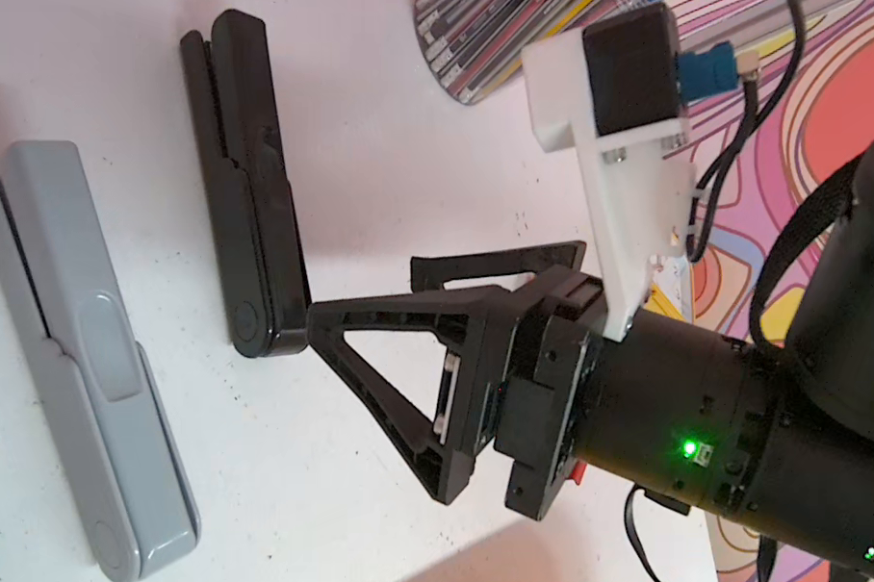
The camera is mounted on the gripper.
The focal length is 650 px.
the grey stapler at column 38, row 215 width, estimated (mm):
35
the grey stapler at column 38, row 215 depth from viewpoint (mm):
208
